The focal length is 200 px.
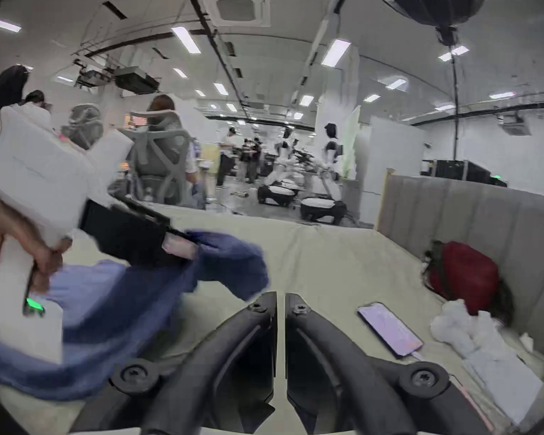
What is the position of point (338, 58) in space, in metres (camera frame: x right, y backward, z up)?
(1.420, -3.351, 3.479)

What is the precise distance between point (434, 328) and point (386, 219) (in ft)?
2.545

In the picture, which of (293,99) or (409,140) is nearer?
(409,140)

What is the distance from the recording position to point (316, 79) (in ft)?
18.765

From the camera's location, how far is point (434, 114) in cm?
517.5

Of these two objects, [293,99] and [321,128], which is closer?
[321,128]

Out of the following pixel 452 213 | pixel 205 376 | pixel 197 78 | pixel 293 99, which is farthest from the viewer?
pixel 293 99

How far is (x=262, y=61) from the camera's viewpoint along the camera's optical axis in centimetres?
564.7

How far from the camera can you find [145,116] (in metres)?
0.868

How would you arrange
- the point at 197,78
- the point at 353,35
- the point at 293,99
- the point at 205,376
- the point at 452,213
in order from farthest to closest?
1. the point at 293,99
2. the point at 197,78
3. the point at 353,35
4. the point at 452,213
5. the point at 205,376

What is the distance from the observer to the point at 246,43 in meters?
4.856

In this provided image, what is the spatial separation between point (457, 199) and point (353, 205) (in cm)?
286.0

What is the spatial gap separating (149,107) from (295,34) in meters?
5.872

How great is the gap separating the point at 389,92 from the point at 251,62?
5.075m

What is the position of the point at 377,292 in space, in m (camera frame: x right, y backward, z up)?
(0.280, -0.474, -0.206)

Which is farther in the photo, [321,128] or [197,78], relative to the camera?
[197,78]

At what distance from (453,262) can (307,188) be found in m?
3.791

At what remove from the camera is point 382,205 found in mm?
1045

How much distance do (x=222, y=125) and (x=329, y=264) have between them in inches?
307.89

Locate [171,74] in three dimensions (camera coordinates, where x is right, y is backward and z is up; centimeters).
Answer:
(-377.5, -555.0, 512.1)

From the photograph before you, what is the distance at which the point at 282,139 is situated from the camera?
3630 mm

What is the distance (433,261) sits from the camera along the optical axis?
1.566ft

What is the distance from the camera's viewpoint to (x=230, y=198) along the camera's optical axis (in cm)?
397.7
